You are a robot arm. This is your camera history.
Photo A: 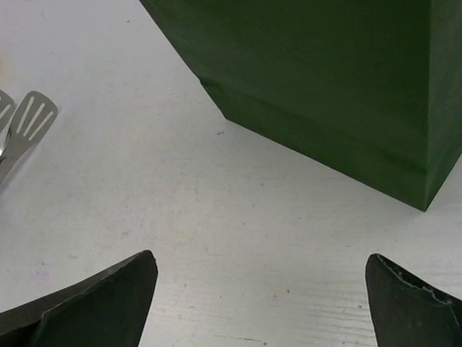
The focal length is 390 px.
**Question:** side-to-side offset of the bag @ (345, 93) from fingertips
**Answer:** Right: 4.4 centimetres

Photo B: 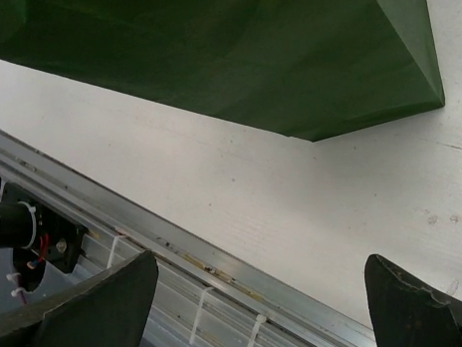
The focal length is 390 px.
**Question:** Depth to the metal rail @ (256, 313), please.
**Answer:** Around 37.6 centimetres

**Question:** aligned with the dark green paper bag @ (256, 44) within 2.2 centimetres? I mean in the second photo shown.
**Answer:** No

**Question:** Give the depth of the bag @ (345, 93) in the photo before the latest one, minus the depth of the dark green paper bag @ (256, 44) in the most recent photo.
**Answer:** 5.8 centimetres

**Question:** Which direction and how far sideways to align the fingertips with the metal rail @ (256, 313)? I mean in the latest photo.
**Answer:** Left: 1.3 centimetres

